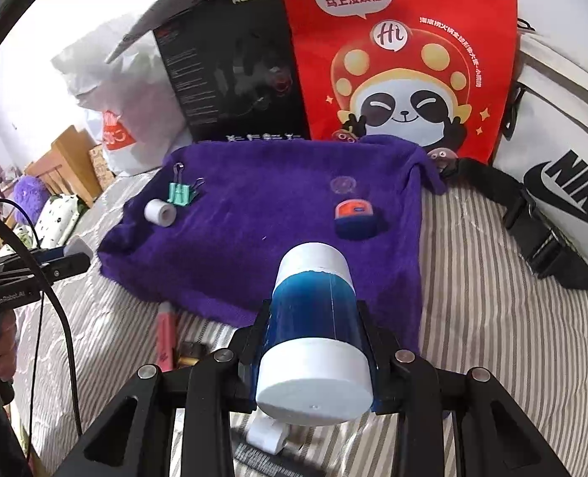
> quick check: the point at (318,383) or the point at (283,234) closer to cam?
the point at (318,383)
> quick check: the point at (298,126) or the point at (338,115) closer to cam?
the point at (338,115)
> quick check: the point at (309,131) or the point at (390,36) closer to cam?
the point at (390,36)
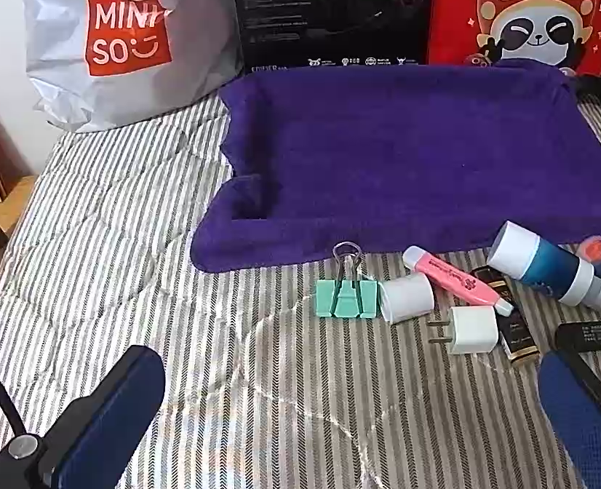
> quick check: the point at (588,85) or the point at (433,462) closer to cam?
the point at (433,462)
